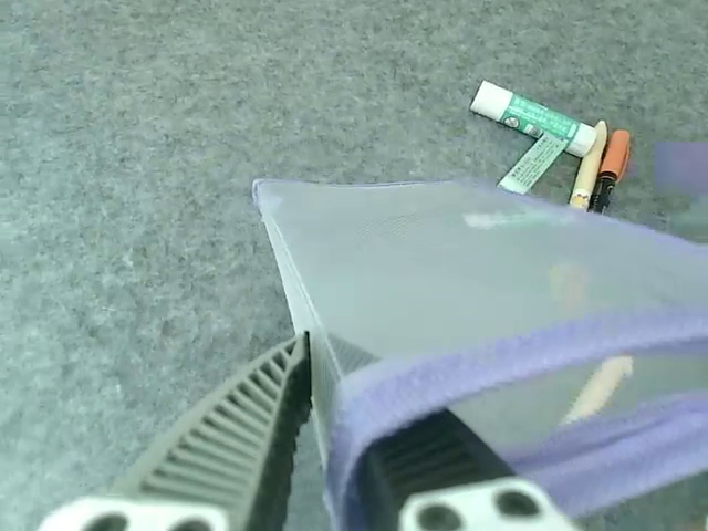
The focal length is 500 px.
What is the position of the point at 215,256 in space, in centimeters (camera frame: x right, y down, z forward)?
(-7.4, -0.5, 26.8)

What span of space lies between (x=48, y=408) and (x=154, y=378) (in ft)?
0.151

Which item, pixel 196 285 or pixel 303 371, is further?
pixel 196 285

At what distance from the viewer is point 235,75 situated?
327 mm

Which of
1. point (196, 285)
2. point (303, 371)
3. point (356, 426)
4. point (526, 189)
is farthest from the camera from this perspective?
point (526, 189)

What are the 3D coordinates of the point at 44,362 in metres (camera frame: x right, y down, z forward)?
(-0.143, 0.045, 0.234)

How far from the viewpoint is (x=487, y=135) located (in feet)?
1.091

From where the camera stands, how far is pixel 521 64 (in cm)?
36.8

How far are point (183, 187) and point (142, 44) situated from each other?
11.7 cm

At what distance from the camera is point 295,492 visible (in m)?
0.224

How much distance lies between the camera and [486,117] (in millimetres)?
340

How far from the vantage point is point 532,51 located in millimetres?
377

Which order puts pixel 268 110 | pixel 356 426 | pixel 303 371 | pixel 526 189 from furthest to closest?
pixel 268 110 > pixel 526 189 > pixel 303 371 > pixel 356 426

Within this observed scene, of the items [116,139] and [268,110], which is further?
[268,110]

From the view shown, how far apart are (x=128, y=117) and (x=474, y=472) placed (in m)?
0.294

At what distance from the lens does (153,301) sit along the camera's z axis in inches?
9.96

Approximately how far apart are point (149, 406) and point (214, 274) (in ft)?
0.233

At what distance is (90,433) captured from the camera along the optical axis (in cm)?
22.3

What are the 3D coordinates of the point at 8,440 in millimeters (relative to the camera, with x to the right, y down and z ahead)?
(-150, 76, 217)

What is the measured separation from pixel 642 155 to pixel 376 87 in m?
0.188

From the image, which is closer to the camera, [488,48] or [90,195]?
[90,195]

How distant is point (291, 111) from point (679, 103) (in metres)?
0.290

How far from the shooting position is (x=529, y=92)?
35.6cm
